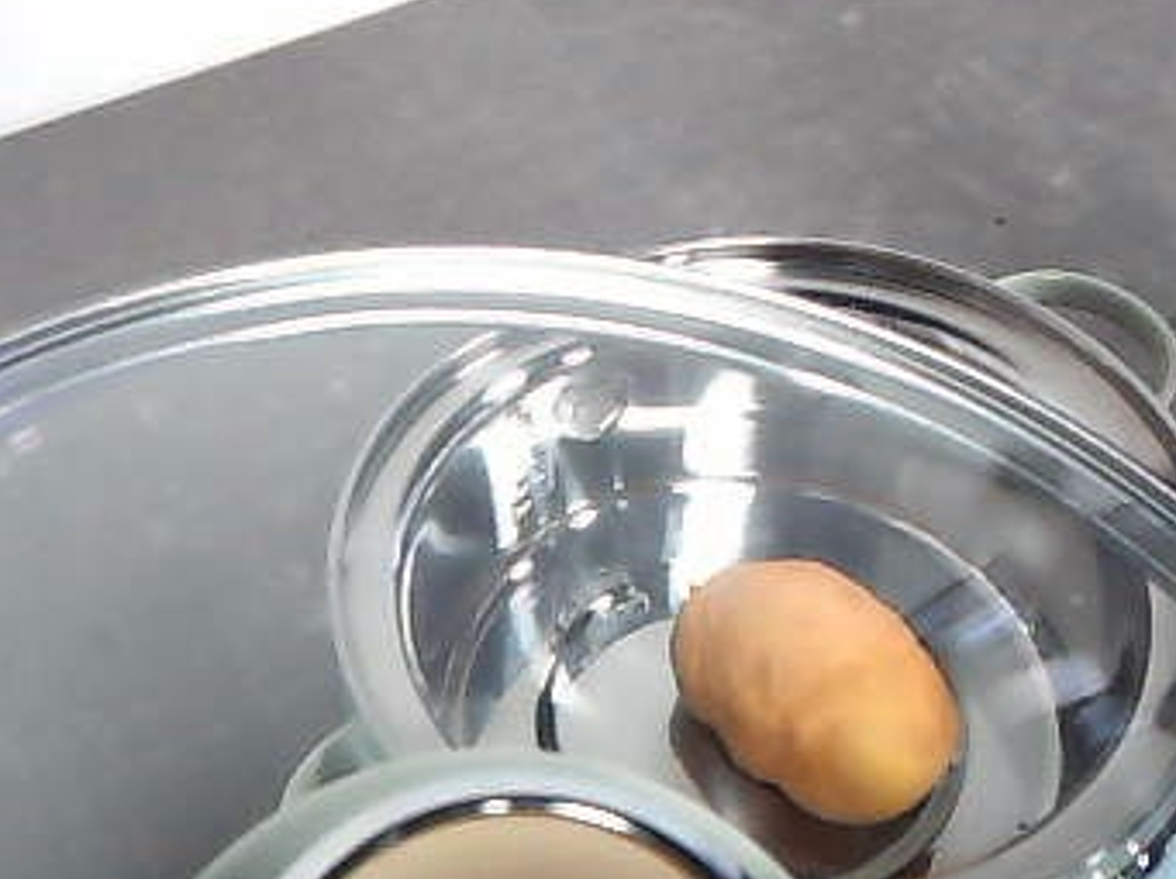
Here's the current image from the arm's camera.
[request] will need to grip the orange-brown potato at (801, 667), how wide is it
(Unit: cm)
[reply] It measures about 6.2 centimetres.
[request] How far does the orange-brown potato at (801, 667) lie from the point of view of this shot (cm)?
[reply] Somewhere near 44.1 centimetres.
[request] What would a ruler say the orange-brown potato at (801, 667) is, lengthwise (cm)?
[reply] Somewhere around 8.9 centimetres.
